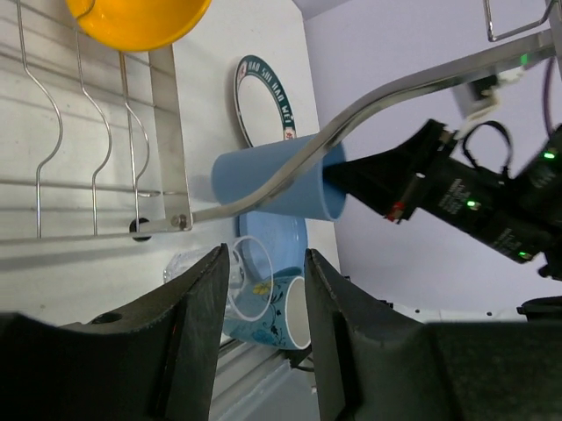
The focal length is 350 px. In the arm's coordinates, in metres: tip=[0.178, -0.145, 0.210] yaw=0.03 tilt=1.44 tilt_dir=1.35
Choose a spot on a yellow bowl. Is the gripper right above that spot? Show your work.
Yellow bowl: at (127, 25)
Where the gripper would land: (17, 289)
Offset right in the image ≈ -0.015 m (as if seen from straight overhead; perspective puts the point's pixel right of the landing spot)
Offset up in the image ≈ 0.204 m
Image right, in the arm's axes = (cos(yaw), sin(yaw)) = (cos(0.03), sin(0.03)) = (1.000, 0.030)
Image up, in the arm's axes = (-sin(yaw), cos(yaw)) = (-0.030, 1.000)
Move = offset right × image right + offset up × image up = -0.015 × (1.000, 0.030) + 0.204 × (-0.030, 1.000) = (-0.021, 0.204) m
Goal = tip + move = (0.178, -0.145) + (-0.021, 0.204) = (0.157, 0.059) m
Distance to move = √((-0.021)² + 0.204²) = 0.205 m
Lined up (within 0.02 m)? 0.205 ≥ 0.02, so no
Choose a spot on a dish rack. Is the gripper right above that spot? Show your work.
Dish rack: at (81, 116)
Where the gripper would land: (17, 289)
Offset right in the image ≈ 0.006 m
Offset up in the image ≈ 0.154 m
Image right, in the arm's axes = (cos(yaw), sin(yaw)) = (cos(0.03), sin(0.03)) = (1.000, 0.030)
Image up, in the arm's axes = (-sin(yaw), cos(yaw)) = (-0.030, 1.000)
Move = offset right × image right + offset up × image up = 0.006 × (1.000, 0.030) + 0.154 × (-0.030, 1.000) = (0.001, 0.154) m
Goal = tip + move = (0.178, -0.145) + (0.001, 0.154) = (0.179, 0.009) m
Distance to move = √(0.001² + 0.154²) = 0.154 m
Lined up (within 0.02 m)? 0.154 ≥ 0.02, so no
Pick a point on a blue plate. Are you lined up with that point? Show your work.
Blue plate: at (282, 234)
Where the gripper would land: (17, 289)
Offset right in the image ≈ 0.369 m
Offset up in the image ≈ 0.159 m
Image right, in the arm's axes = (cos(yaw), sin(yaw)) = (cos(0.03), sin(0.03)) = (1.000, 0.030)
Image up, in the arm's axes = (-sin(yaw), cos(yaw)) = (-0.030, 1.000)
Move = offset right × image right + offset up × image up = 0.369 × (1.000, 0.030) + 0.159 × (-0.030, 1.000) = (0.364, 0.170) m
Goal = tip + move = (0.178, -0.145) + (0.364, 0.170) = (0.542, 0.025) m
Distance to move = √(0.364² + 0.170²) = 0.402 m
Lined up (within 0.02 m)? 0.402 ≥ 0.02, so no
